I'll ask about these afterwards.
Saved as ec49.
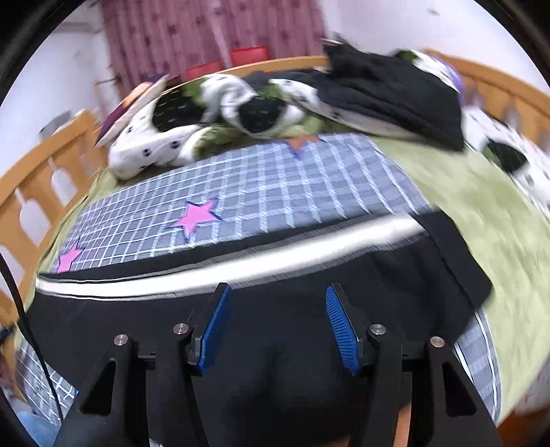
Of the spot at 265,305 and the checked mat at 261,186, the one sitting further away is the checked mat at 261,186.
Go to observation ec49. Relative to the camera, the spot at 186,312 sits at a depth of 24 cm.
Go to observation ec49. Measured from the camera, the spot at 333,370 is 16 cm away.
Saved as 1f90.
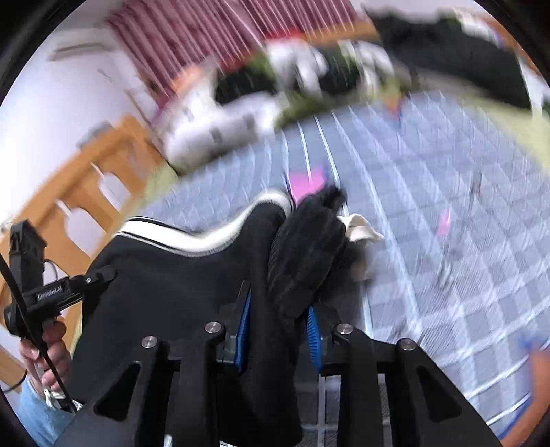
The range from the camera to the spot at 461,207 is 18 cm.
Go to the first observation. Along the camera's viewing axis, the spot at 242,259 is 28 cm out.
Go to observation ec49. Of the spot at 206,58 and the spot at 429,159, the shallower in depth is the spot at 429,159.
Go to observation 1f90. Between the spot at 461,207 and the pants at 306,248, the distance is 21 cm.
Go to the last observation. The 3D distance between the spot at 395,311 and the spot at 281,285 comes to 11 cm.
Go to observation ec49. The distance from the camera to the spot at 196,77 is 155 cm.
